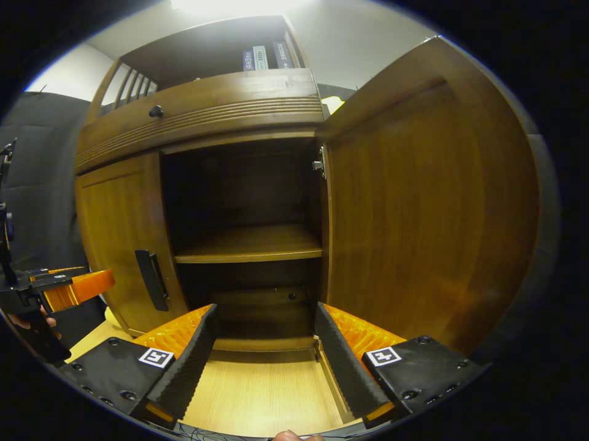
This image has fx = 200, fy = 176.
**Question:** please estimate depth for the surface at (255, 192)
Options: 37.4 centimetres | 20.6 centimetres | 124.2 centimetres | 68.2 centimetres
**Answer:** 68.2 centimetres

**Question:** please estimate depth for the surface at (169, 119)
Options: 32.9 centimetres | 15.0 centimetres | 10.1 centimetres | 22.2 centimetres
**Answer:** 32.9 centimetres

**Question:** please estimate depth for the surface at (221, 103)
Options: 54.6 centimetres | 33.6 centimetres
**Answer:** 33.6 centimetres

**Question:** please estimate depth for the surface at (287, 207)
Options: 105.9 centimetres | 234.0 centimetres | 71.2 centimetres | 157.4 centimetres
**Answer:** 71.2 centimetres

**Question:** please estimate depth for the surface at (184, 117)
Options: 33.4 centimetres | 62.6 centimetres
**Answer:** 33.4 centimetres

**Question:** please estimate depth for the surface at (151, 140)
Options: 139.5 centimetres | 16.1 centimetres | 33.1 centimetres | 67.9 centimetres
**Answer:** 33.1 centimetres

